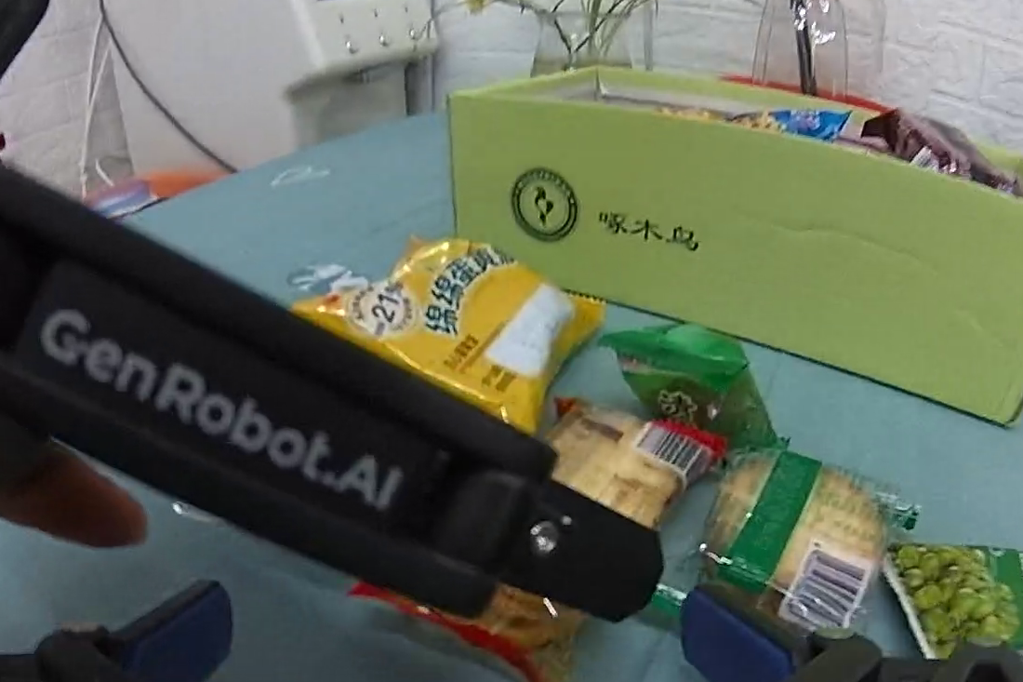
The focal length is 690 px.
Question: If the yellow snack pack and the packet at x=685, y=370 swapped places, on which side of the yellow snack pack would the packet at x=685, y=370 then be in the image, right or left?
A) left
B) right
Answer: A

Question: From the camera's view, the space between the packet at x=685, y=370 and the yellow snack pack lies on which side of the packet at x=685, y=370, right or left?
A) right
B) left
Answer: B

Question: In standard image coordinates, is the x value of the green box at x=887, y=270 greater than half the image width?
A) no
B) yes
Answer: B

